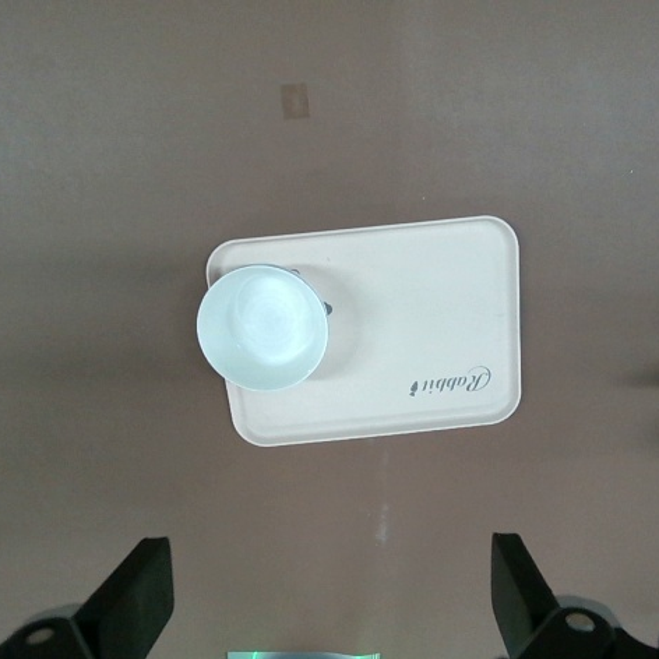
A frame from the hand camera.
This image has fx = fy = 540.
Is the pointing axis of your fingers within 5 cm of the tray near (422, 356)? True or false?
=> false
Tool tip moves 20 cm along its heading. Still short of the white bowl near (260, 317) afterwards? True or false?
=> true
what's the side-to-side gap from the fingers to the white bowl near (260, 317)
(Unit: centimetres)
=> left: 9.7 cm
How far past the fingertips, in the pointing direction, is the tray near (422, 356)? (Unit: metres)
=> approx. 0.405 m
